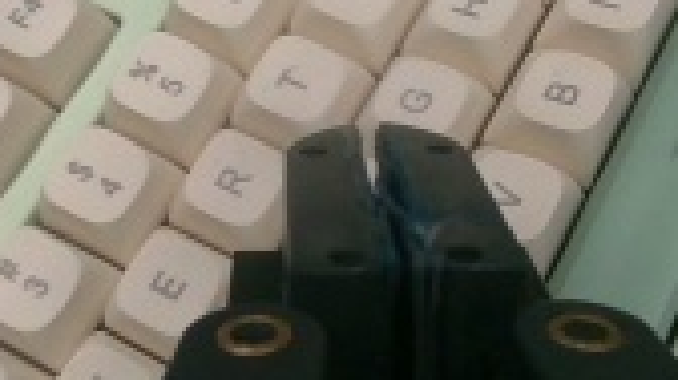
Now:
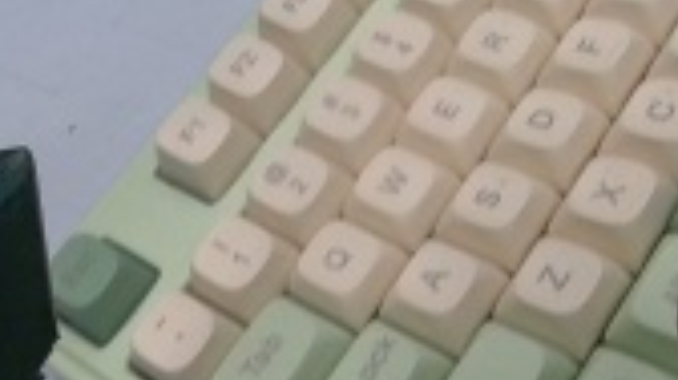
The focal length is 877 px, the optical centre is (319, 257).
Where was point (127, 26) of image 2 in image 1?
out of view
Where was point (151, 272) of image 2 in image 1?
out of view
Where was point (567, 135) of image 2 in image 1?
hidden
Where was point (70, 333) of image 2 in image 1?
out of view
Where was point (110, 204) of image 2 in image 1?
out of view
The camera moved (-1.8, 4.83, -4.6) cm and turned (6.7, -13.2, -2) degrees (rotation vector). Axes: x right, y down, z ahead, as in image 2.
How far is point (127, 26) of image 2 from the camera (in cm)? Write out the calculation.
In image 1: out of view, so can't triangulate
Depth by eye ≈ 28.3 cm
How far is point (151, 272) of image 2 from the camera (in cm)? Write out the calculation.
In image 1: out of view, so can't triangulate
Depth by eye ≈ 18.3 cm
